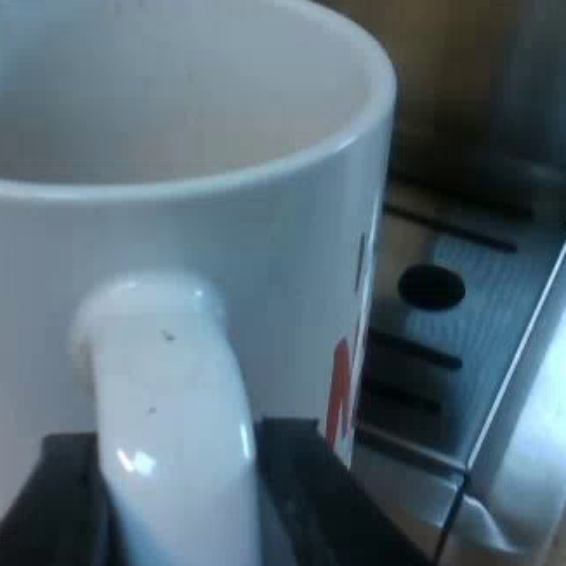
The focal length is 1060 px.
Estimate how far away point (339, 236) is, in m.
0.148
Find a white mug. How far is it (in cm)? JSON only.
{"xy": [30, 230], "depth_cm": 12.5}
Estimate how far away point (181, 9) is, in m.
0.184
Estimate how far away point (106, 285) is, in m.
0.129
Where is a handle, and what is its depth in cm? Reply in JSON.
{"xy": [177, 450], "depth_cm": 10.1}
